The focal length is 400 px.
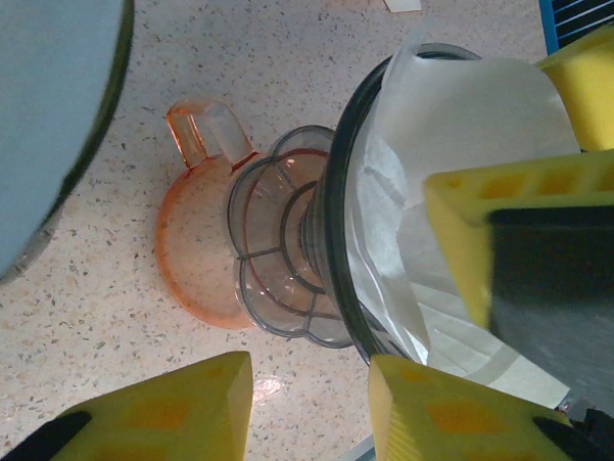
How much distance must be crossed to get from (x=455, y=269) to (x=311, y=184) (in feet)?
0.268

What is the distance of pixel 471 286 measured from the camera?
0.094m

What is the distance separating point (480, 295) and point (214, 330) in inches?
7.07

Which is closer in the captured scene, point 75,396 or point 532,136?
point 532,136

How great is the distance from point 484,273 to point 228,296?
178 millimetres

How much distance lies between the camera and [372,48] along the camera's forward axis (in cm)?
33.3

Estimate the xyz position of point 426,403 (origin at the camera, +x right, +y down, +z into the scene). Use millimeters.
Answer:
(20, 29, 67)

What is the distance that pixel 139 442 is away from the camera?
5.7 centimetres

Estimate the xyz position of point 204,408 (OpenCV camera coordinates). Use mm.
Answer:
(-17, 29, 65)

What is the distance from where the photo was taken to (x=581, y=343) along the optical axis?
0.265 feet

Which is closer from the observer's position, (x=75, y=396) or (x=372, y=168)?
(x=372, y=168)

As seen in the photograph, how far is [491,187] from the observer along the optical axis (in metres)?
0.094

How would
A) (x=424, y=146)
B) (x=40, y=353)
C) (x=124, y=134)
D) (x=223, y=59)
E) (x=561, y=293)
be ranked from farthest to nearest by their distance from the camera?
1. (x=223, y=59)
2. (x=124, y=134)
3. (x=40, y=353)
4. (x=424, y=146)
5. (x=561, y=293)

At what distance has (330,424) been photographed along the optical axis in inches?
11.11

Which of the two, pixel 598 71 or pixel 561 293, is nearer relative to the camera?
pixel 561 293

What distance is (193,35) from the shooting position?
0.242 meters

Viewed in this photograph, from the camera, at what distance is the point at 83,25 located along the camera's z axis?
40 millimetres

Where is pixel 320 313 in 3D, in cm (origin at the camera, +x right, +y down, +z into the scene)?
(0.5, 3.4, 16.4)

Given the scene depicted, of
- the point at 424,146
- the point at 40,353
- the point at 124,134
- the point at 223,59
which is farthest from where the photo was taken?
the point at 223,59

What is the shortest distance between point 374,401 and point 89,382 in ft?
0.562

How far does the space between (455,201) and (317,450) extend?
0.242 metres

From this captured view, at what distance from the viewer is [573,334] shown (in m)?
0.081

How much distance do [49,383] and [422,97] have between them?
0.677 feet
